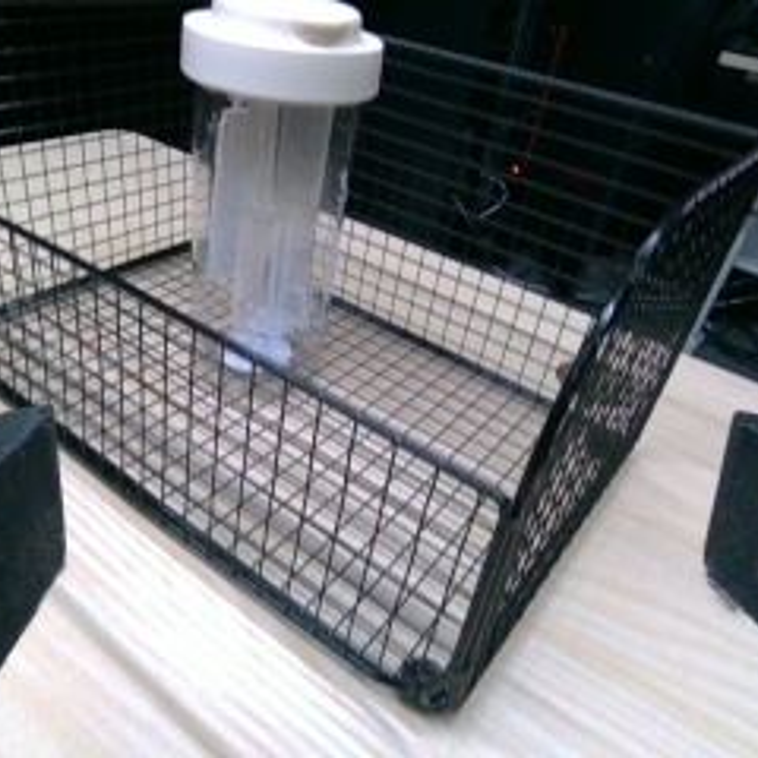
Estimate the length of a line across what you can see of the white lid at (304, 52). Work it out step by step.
Real size ~ 8.0 cm
Endpoints: (181, 52), (380, 52)
Size in the image = 380 - 181 = 199 px
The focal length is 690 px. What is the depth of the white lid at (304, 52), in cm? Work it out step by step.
Depth = focal length * real size / size in the image = 690 * 8.0 / 199 = 27.7 cm
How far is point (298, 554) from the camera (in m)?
0.28
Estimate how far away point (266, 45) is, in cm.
25.8
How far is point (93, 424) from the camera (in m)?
0.33
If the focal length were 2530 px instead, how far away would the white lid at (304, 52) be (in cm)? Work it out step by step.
Depth = focal length * real size / size in the image = 2530 * 8.0 / 199 = 101.7 cm
